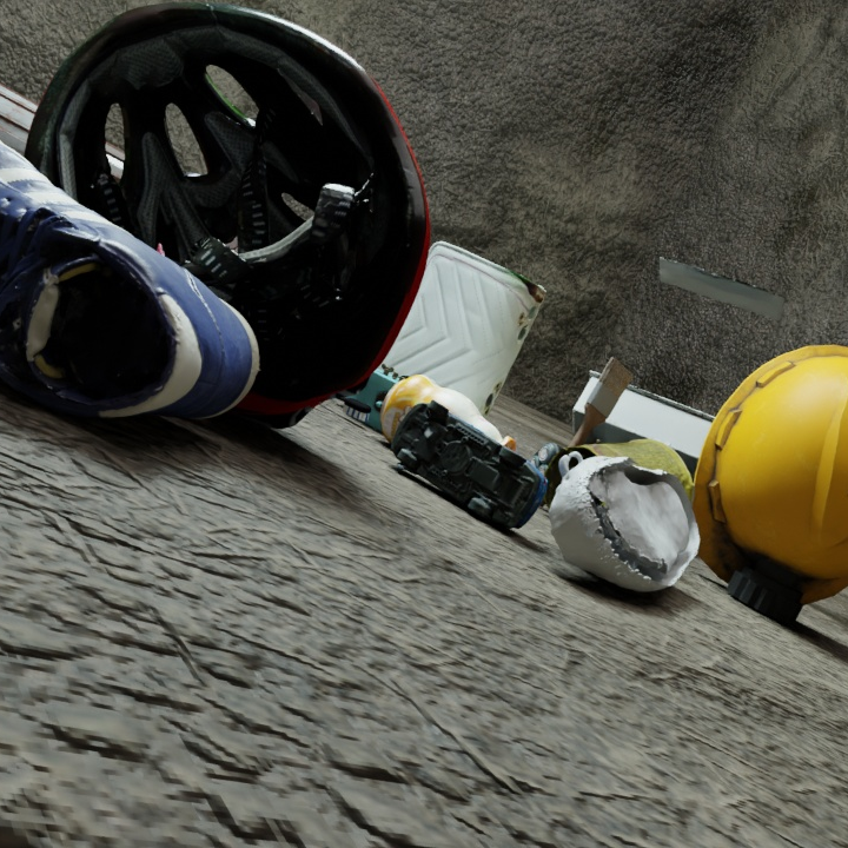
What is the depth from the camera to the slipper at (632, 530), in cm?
76.0
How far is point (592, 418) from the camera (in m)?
0.945
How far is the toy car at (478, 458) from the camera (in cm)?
74.7
